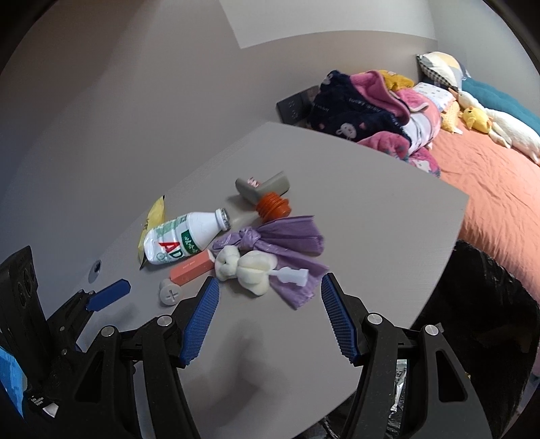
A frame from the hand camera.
Which has the larger depth value, pixel (365, 75) or pixel (195, 365)?
Pixel (365, 75).
Check whether the distance from the camera to pixel (180, 354) exceeds 3 centimeters. True or false?
True.
What is the range offset of pixel (387, 147) behind pixel (385, 223)? Measure in cm.
About 12.8 centimeters.
Say how far pixel (385, 223) is from pixel (384, 322). Measure in cm.
About 19.1 centimeters.
What's the range from the camera to pixel (326, 175)? Measure in cm.
About 31.1 centimeters.
From where this photo was taken, how far away is pixel (384, 322)? Measure in cm.
About 7.0 centimeters.
Q: distance between pixel (195, 365) and pixel (326, 175)? Measure in cm.
About 32.1 centimeters.
